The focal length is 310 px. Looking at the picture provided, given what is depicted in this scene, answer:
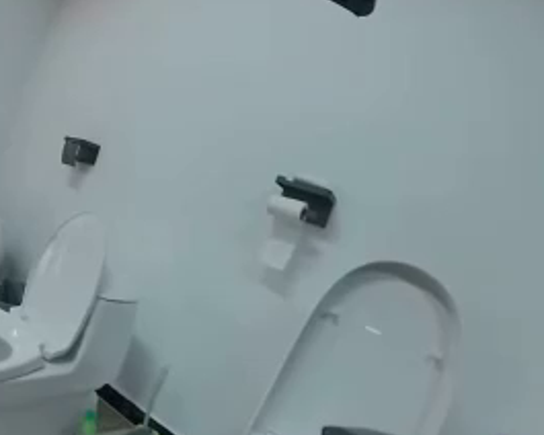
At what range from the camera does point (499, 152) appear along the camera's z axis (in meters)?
0.81

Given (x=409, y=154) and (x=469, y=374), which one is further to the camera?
(x=409, y=154)

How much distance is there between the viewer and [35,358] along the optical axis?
628 mm

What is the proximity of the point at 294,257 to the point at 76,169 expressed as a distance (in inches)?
48.16

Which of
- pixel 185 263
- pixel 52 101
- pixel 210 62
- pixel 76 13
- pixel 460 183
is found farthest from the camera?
pixel 76 13

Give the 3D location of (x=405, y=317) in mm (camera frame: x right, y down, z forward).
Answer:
(304, 213, 650)

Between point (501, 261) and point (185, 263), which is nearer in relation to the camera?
point (501, 261)

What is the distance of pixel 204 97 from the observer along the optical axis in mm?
1206

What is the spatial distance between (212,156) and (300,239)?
1.489 ft

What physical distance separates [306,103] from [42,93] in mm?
1838

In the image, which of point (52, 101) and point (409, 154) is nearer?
point (409, 154)

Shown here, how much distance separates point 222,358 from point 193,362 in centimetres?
12.2

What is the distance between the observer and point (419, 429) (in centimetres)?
53.5

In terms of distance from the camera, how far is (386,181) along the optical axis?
0.91 m

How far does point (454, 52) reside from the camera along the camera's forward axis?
91.3cm

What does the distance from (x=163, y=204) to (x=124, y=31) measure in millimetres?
1108

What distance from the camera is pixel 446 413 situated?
53.5 centimetres

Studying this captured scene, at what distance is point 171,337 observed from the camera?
1041mm

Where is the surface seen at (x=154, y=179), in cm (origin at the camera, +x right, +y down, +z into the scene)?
(-46.6, -16.4, 121.0)

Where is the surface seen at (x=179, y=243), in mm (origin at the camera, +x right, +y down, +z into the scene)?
(-340, 89, 1109)

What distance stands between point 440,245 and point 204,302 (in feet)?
2.51

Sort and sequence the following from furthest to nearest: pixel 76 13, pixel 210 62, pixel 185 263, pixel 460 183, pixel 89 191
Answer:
pixel 76 13 → pixel 89 191 → pixel 210 62 → pixel 185 263 → pixel 460 183

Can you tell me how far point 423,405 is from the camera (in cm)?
56.1
